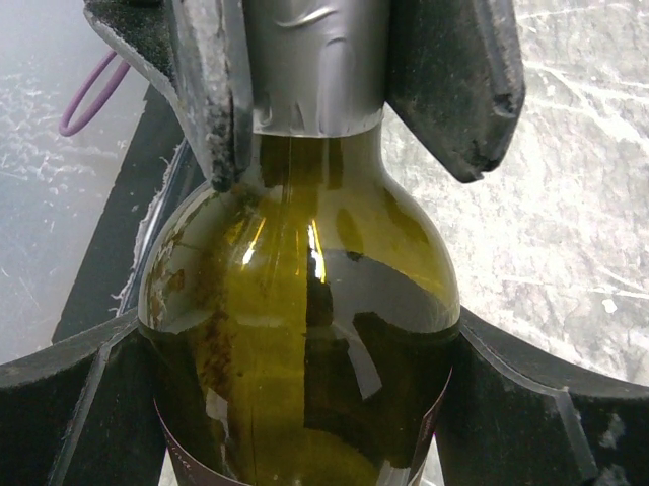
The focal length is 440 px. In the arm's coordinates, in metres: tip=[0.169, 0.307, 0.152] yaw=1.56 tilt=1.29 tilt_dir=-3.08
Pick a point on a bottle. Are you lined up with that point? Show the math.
Bottle: pixel (297, 298)
Spot straight below the gripper: (305, 296)
Offset right in the picture ≈ 0.018 m
Offset up in the picture ≈ -0.021 m
Picture right, in the arm's axes = (cos(yaw), sin(yaw)) = (cos(1.56), sin(1.56)) = (0.011, 1.000)
Picture up, in the arm's axes = (-sin(yaw), cos(yaw)) = (-1.000, 0.011)
Move = offset right × picture right + offset up × picture up = 0.018 × (0.011, 1.000) + (-0.021) × (-1.000, 0.011) = (0.021, 0.018) m
Target = tip + move = (0.169, 0.307) + (0.021, 0.018) = (0.190, 0.325) m
Length of the move = √(0.021² + 0.018²) = 0.028 m
Lined up (within 0.02 m)? 0.028 ≥ 0.02, so no
